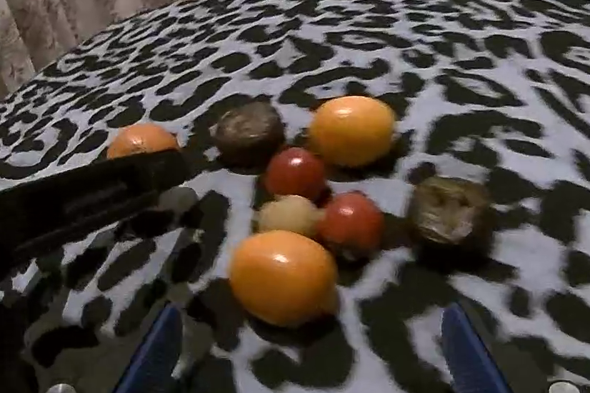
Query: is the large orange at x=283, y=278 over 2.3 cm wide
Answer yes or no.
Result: Yes.
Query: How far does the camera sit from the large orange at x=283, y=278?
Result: Roughly 0.154 m from the viewpoint.
